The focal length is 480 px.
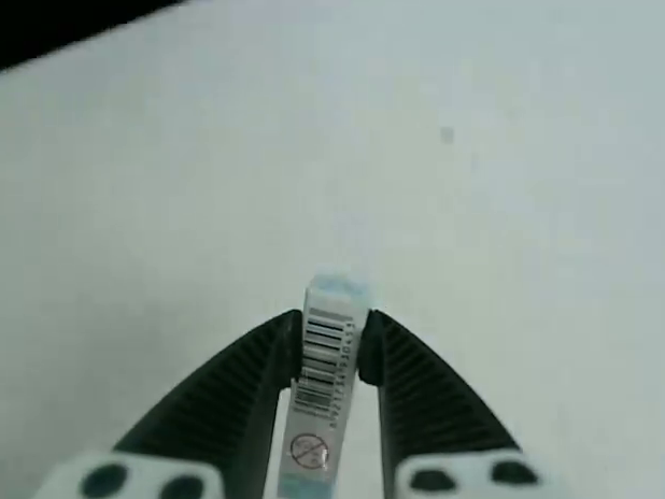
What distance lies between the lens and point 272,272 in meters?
0.29

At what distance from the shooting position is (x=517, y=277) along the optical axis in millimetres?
286

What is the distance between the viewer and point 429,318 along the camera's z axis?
0.936 feet

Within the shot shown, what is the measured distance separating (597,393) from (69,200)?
33.5 centimetres

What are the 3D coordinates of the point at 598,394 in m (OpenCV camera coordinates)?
(0.152, 0.083, 0.275)

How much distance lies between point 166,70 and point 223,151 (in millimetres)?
65

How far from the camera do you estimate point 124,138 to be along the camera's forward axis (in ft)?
1.01

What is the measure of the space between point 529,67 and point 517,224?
0.10 m

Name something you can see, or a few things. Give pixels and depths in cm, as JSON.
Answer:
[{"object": "barcode label", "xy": [324, 360], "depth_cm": 13.7}]

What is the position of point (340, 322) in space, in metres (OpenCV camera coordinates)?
(0.002, 0.020, 0.133)

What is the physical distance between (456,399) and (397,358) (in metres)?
0.02

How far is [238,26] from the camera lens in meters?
0.31

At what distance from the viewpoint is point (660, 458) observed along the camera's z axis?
0.880ft

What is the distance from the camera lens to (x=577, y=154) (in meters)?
0.29

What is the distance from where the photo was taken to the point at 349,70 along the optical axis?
30.2cm
